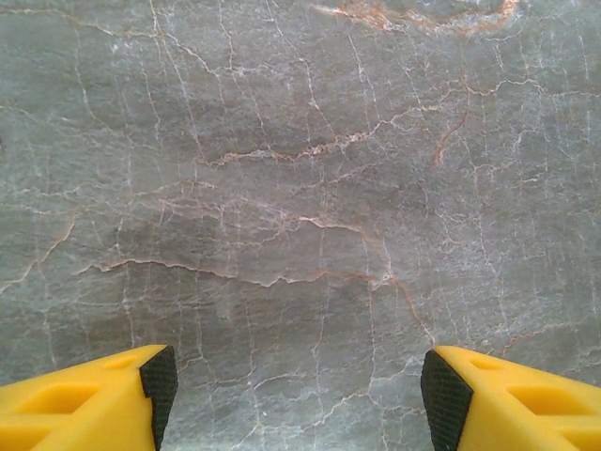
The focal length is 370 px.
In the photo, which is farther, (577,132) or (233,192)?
(577,132)

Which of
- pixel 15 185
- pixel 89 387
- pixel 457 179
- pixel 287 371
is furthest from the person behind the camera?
pixel 457 179

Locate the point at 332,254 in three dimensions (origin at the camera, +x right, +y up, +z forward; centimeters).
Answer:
(1.3, -1.0, 13.2)

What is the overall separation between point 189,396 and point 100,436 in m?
0.056

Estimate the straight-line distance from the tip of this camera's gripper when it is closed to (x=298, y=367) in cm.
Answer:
3.4

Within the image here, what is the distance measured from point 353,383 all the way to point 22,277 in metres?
0.109

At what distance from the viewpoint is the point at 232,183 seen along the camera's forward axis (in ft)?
0.399

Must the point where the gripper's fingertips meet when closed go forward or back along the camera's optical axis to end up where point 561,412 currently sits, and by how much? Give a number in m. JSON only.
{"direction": "back", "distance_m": 0.028}

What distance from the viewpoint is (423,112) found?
0.149 metres

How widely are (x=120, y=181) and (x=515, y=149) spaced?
161 mm

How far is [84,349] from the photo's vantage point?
4.13 inches

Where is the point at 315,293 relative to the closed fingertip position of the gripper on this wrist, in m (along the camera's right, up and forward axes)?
(0.006, 0.011, 0.035)

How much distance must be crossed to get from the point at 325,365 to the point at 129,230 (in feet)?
0.258

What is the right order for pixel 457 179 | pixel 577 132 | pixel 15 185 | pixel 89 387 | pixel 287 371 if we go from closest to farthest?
pixel 89 387
pixel 15 185
pixel 287 371
pixel 457 179
pixel 577 132

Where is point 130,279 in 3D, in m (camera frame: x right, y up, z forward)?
(-0.050, -0.016, 0.110)

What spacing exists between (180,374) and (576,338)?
0.574 feet

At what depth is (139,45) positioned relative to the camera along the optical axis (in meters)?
0.115

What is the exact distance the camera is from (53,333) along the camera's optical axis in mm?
103

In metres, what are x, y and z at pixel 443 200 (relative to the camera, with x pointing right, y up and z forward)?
(0.060, 0.010, 0.149)

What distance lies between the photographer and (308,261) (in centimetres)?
12.9

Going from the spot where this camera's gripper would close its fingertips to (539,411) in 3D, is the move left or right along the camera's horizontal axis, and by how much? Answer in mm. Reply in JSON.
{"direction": "right", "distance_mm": 46}

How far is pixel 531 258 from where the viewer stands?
0.163 meters

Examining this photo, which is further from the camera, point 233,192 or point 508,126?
point 508,126

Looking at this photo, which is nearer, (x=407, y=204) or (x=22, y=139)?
(x=22, y=139)

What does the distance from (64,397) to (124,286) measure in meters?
0.041

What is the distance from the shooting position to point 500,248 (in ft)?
0.518

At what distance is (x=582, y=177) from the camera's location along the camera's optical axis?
0.178 meters
